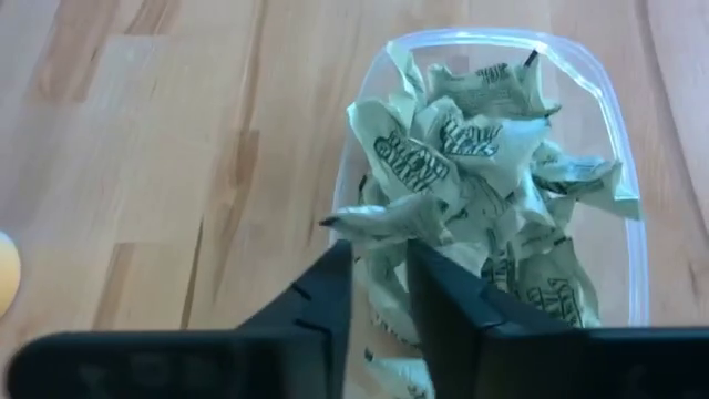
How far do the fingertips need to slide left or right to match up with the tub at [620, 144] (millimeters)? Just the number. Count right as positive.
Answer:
117
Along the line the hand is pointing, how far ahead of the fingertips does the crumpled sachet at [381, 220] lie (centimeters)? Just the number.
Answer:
0.8
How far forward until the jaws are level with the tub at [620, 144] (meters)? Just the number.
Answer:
0.072
